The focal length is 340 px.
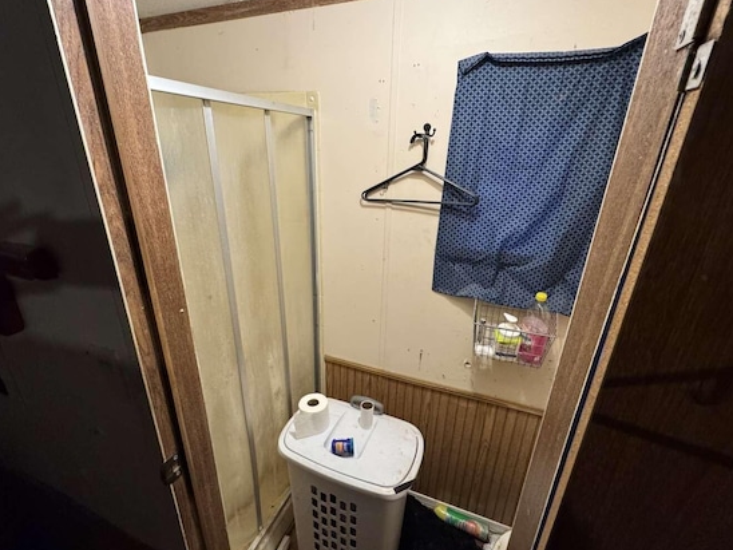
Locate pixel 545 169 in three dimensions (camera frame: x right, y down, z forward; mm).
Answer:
(586, -346, 1140)

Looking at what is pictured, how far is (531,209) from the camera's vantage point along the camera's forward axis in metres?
1.18

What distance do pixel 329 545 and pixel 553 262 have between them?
1.37 metres

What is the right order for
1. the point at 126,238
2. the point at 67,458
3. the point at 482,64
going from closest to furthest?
the point at 126,238, the point at 67,458, the point at 482,64

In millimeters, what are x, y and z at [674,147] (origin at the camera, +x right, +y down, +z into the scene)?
(280, -115, 320)

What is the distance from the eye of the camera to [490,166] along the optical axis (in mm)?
1201

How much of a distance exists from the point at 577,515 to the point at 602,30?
48.7 inches

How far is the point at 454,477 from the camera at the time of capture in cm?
161

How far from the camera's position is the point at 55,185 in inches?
17.4

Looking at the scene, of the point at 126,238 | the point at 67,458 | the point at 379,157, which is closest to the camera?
the point at 126,238

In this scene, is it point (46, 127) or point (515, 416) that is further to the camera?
point (515, 416)

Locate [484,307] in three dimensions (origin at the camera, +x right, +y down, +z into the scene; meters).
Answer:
(0.47, 0.13, 1.37)

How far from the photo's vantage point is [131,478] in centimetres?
64

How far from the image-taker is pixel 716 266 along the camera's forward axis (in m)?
0.32

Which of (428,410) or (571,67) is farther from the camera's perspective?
(428,410)

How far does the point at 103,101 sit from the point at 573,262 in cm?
130

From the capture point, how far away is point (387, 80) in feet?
4.11

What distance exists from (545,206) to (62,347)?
4.32 feet

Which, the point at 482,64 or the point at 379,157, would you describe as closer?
the point at 482,64

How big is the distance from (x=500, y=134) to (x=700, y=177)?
3.15 feet

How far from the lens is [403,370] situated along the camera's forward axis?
1.55 metres

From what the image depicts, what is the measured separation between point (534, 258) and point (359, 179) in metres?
0.73

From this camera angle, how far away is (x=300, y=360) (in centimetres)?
163
